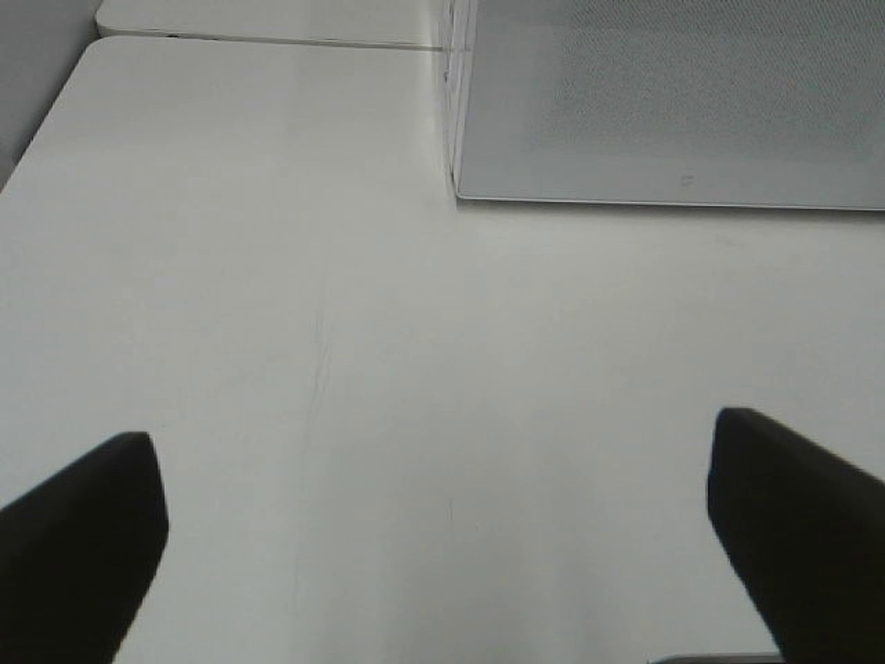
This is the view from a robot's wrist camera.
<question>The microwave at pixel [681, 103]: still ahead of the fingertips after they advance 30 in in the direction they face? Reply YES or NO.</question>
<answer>NO</answer>
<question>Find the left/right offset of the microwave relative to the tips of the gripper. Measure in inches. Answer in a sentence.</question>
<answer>Measured left/right from the fingertips, the microwave sits 6.8 in to the right.</answer>
